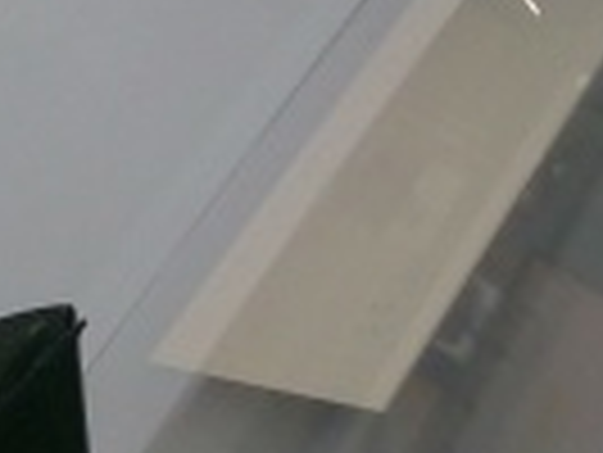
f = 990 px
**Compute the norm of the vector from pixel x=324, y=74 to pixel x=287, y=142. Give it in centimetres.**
3.5 centimetres

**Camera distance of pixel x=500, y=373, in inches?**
11.3 inches

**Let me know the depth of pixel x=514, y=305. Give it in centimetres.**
29.9 centimetres

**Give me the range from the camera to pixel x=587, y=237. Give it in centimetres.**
30.5 centimetres

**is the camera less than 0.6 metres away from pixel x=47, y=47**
Yep

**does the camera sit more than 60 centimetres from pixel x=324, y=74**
Nope

